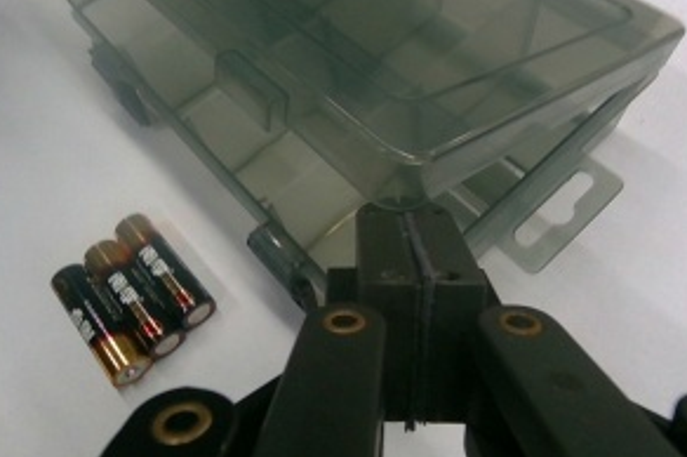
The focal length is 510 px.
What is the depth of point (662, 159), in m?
0.192
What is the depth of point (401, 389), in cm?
8.1
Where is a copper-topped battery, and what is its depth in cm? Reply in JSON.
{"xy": [156, 260], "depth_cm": 18.3}
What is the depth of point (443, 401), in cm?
8.1
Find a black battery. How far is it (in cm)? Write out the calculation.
Pixel: (104, 330)
Opposite edges: (83, 334), (118, 311)
Span in the image = sqrt((118 - 83)^2 + (334 - 311)^2) = 42 px
Real span ≈ 1.4 cm
Depth = focal length * real span / span in the image = 510 * 1.4 / 42 = 17.0 cm
